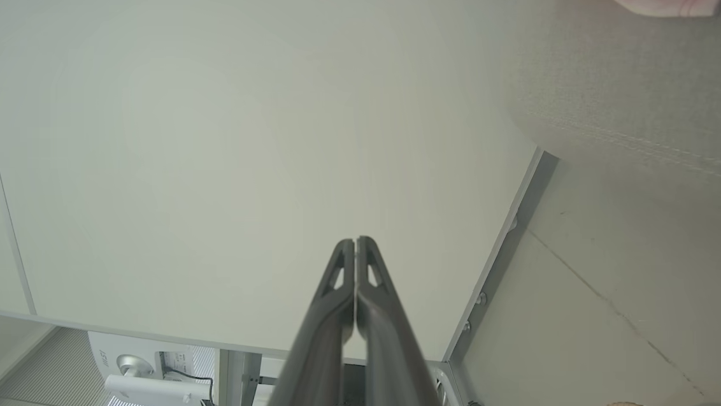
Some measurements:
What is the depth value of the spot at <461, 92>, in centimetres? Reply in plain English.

From the viewpoint of this photo, the spot at <461, 92> is 65.6 centimetres away.

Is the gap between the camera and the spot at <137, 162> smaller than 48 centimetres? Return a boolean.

false

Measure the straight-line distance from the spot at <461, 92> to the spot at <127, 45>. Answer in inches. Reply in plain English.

The spot at <127, 45> lies at a distance from the spot at <461, 92> of about 25.8 inches.

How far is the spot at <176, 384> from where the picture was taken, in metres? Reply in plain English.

The distance from the camera to the spot at <176, 384> is 1.087 metres.

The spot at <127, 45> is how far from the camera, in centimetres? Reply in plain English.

The estimated depth of the spot at <127, 45> from the camera is 57.9 centimetres.

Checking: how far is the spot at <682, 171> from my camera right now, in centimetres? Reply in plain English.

Seen from the camera, the spot at <682, 171> lies at a depth of 17.3 centimetres.

